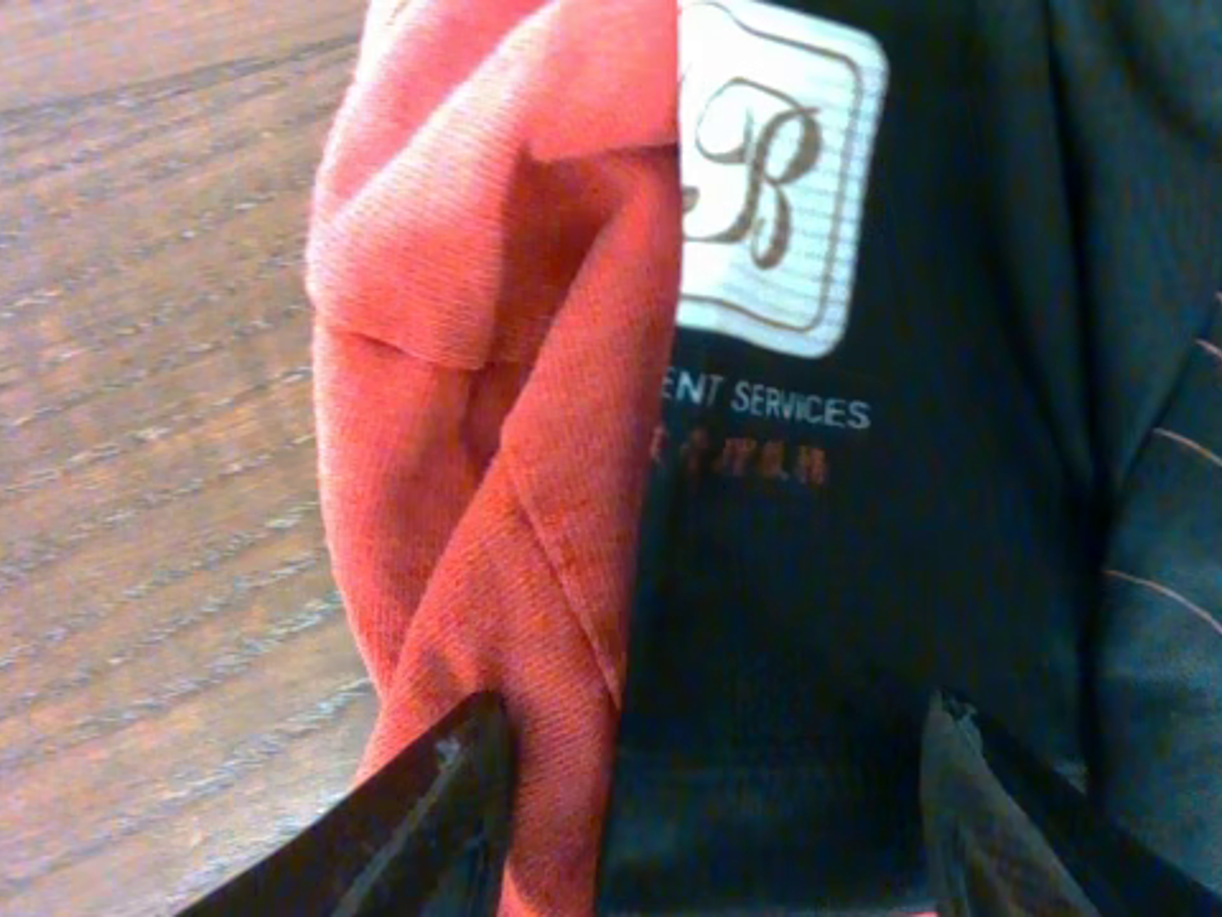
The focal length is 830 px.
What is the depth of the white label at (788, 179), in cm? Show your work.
Actual size ≈ 1.9 cm
Edge pixels: (684, 178), (865, 180)
Size in pixels = sqrt((865 - 684)^2 + (180 - 178)^2) = 181 px
Distance = focal length * actual size / size in pixels = 830 * 1.9 / 181 = 8.7 cm
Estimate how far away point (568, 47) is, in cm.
8.3
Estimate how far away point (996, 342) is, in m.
0.092
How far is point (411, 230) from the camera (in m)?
0.084
